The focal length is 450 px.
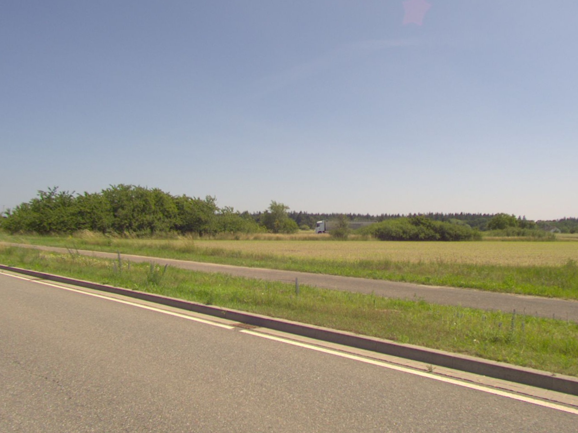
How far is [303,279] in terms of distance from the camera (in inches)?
498

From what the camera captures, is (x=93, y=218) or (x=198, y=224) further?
(x=198, y=224)

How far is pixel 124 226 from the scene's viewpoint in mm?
66989

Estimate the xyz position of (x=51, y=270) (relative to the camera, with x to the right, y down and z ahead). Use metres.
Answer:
(-7.57, 1.67, 14.46)

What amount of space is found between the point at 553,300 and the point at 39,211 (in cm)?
6866

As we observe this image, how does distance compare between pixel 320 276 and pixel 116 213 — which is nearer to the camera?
pixel 320 276

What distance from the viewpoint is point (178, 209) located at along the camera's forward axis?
250ft

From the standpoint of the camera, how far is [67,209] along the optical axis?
222 feet

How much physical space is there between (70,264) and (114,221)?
54.6 meters

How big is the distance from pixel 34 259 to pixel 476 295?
16133 millimetres

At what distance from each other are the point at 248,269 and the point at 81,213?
62365mm

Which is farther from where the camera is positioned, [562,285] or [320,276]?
[320,276]

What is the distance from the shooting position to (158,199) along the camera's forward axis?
2906 inches

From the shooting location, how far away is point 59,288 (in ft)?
36.5

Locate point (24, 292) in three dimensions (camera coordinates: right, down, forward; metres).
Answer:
(-5.95, 1.67, 10.25)

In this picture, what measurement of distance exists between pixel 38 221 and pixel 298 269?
60.0m

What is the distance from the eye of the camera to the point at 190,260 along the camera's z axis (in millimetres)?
19893

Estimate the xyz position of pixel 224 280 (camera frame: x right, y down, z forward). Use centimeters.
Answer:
(-174, 165, 1206)

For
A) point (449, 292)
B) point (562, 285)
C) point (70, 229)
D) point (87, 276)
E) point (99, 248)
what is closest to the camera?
point (449, 292)

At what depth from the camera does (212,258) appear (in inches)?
782

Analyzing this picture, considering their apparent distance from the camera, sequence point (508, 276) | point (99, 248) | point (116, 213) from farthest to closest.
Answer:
1. point (116, 213)
2. point (99, 248)
3. point (508, 276)

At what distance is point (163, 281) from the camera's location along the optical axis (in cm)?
1160

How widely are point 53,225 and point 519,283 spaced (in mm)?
65710
